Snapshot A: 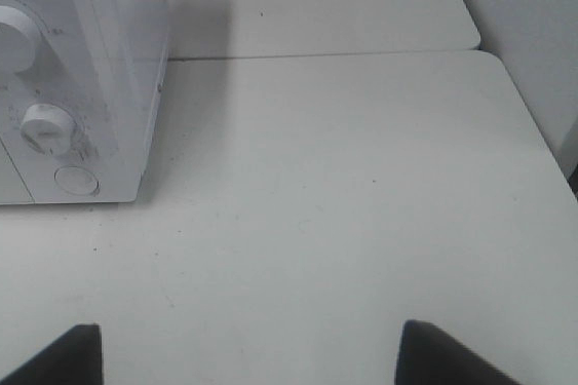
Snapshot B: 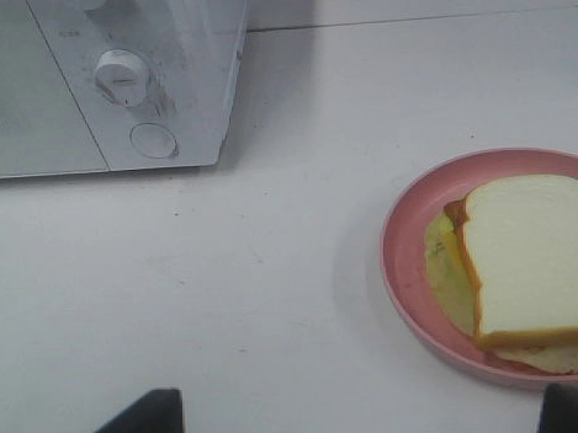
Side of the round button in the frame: left.
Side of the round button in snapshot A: left.
